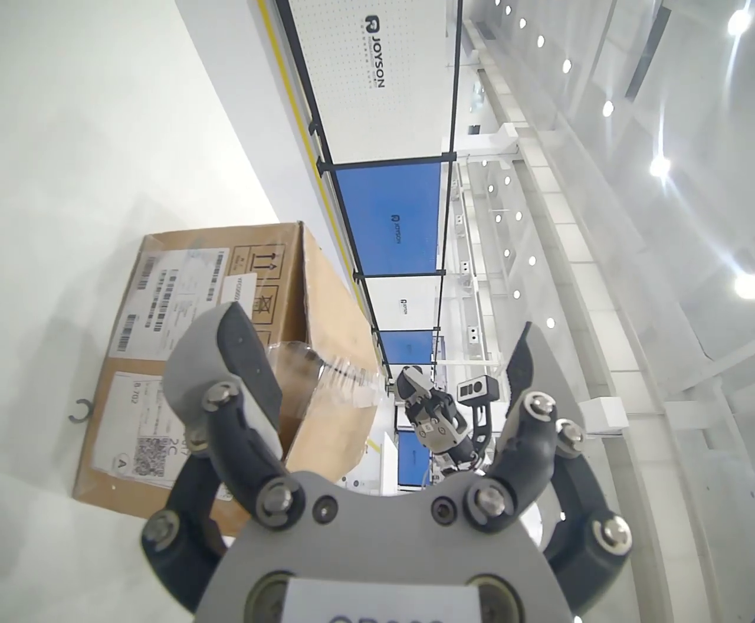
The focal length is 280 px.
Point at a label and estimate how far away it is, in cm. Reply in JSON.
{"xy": [174, 286], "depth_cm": 24.2}
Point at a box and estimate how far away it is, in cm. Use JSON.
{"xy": [276, 271], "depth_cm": 23.2}
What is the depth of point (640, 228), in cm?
396.5
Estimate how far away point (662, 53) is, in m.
3.031
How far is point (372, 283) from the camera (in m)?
3.612
